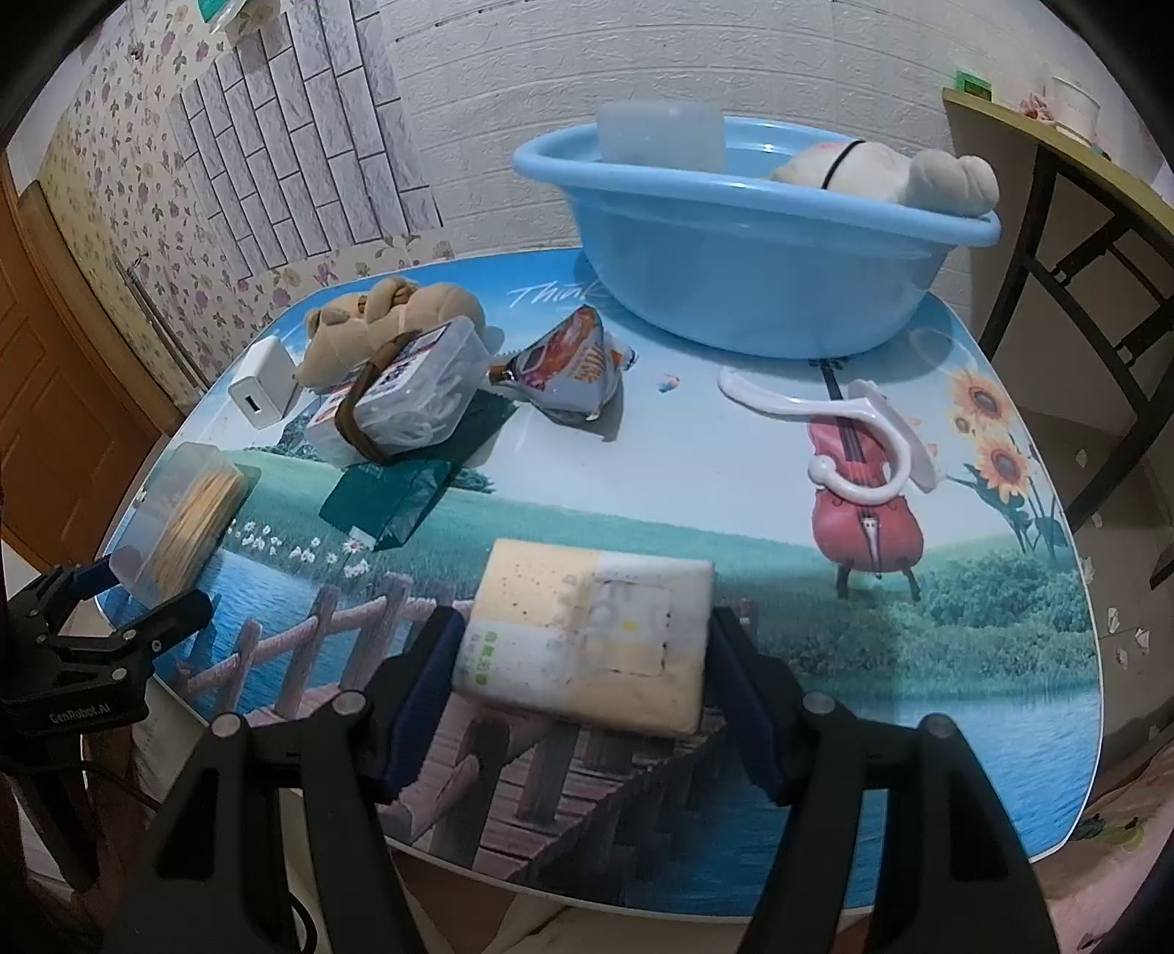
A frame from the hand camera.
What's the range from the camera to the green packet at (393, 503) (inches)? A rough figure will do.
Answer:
6 in.
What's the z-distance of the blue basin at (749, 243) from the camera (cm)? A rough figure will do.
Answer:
13 cm.
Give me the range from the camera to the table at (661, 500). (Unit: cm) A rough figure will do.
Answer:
15 cm.
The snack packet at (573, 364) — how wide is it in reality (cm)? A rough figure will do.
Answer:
4 cm.
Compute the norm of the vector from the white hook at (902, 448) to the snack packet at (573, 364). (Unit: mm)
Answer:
130 mm.
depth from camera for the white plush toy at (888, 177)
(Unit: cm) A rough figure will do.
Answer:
11 cm.
